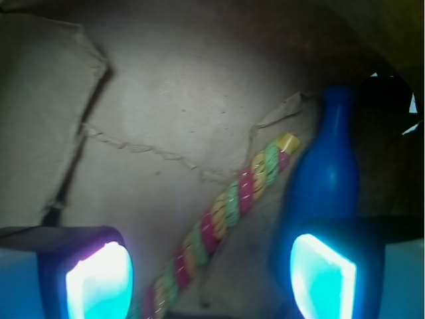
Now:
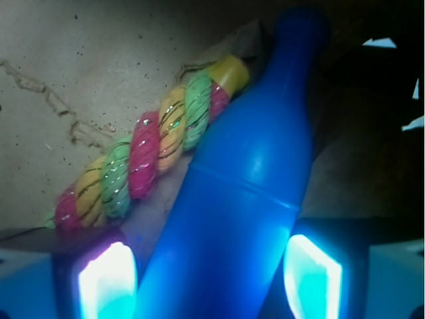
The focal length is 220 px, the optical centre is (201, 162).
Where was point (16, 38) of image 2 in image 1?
[154, 131]
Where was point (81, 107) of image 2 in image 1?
[201, 162]
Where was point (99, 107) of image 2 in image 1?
[211, 160]
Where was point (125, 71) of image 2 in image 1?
[219, 135]
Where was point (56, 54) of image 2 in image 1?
[179, 135]
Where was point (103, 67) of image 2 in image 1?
[207, 136]
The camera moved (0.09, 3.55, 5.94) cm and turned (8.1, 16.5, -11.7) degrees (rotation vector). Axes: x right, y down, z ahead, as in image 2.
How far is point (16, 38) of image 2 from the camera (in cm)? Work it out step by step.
Match in image 1: (154, 131)
Lens distortion: too large to triangulate
Estimated depth ≈ 7.3 cm
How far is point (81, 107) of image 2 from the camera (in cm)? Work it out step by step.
Match in image 1: (201, 162)
Lens distortion: small
Without the rotation = (201, 162) rotated by (-8.1, -16.5, 11.7) degrees = (133, 187)
Parallax in y = 187 - 107 = 80 px
Pixels from centre = 187 - 162 = 25 px
Depth = (focal length · move down - pixels from centre · move ahead) / parallax = (220 · 3.55 - 25 · 5.94) / 80 = (781 - 148.5) / 80 = 632.5 / 80 = 7.9 cm
